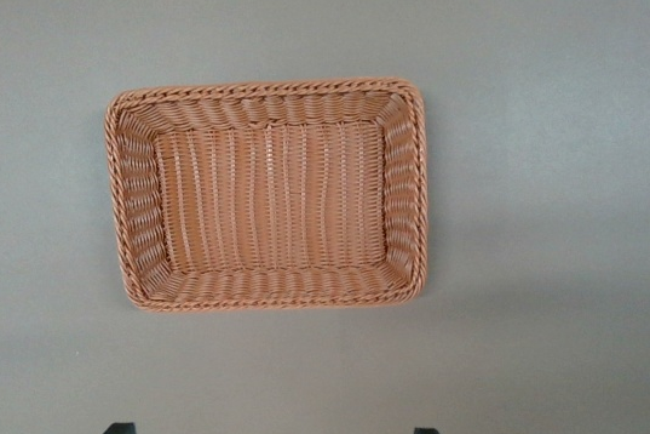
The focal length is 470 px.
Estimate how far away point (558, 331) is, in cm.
59.8
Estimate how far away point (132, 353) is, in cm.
61.5
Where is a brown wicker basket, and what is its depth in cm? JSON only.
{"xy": [265, 194], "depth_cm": 57.1}
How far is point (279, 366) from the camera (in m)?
0.614
